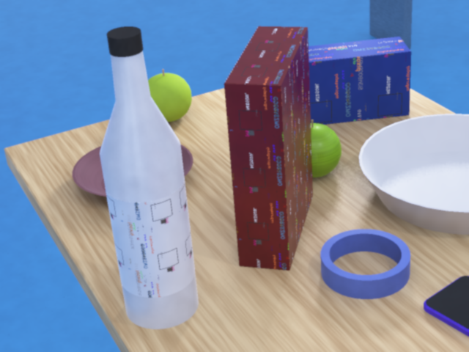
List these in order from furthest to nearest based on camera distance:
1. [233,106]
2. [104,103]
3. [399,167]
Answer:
[104,103]
[399,167]
[233,106]

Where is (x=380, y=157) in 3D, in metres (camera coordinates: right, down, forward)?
(0.185, -0.024, 1.107)

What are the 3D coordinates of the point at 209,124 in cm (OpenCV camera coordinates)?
(-3.7, -7.5, 127.2)

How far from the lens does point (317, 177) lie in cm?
110.4

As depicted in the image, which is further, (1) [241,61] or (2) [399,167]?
(2) [399,167]

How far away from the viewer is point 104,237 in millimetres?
1031

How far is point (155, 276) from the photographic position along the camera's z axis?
2.777 ft

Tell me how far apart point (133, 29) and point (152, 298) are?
265 mm

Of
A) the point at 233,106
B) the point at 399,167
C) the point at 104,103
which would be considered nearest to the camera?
the point at 233,106

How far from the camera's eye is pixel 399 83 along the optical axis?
122.4 centimetres

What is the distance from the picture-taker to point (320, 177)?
111.8 centimetres

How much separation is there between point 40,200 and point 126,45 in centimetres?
42.1

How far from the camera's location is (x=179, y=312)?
877mm

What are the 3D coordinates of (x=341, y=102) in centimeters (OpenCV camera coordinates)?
(15.0, -10.4, 122.9)

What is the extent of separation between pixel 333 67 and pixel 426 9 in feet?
9.124

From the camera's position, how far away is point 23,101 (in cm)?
328.2

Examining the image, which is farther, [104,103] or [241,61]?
[104,103]

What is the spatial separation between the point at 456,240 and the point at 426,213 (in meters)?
0.048

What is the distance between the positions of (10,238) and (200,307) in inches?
65.84

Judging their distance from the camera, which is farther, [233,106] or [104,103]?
[104,103]

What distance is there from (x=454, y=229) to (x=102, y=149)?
41.5 cm

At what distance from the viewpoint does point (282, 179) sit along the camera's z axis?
891 mm

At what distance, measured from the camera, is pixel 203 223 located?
41.06 inches
